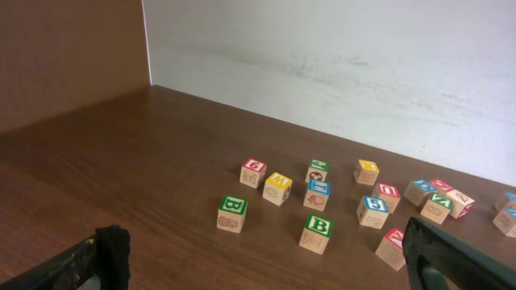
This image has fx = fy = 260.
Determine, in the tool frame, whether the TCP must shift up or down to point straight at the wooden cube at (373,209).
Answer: Down
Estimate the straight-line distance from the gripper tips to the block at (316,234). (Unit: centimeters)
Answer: Around 22.5 centimeters
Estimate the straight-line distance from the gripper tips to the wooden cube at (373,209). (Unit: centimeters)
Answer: Around 30.2 centimeters
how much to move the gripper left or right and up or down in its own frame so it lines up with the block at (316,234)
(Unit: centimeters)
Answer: Right by 6.6 centimeters; down by 15.1 centimeters
